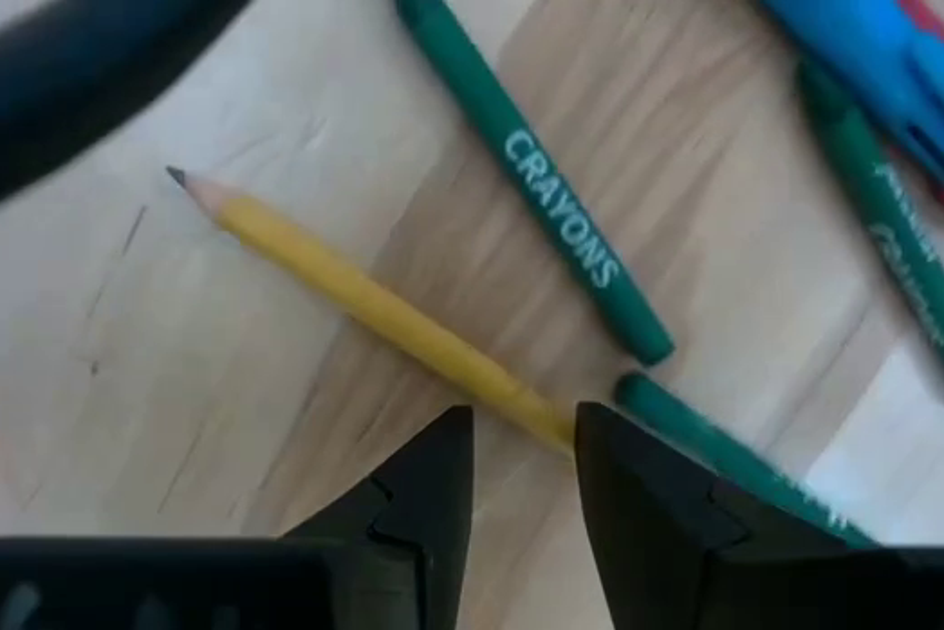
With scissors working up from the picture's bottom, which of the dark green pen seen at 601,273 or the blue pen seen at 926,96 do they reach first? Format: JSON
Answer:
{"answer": "the dark green pen"}
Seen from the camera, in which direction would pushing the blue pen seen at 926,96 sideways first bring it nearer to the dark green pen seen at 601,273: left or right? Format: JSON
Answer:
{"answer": "left"}
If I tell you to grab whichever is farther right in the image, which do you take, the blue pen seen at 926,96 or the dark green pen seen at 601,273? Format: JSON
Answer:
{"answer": "the blue pen"}
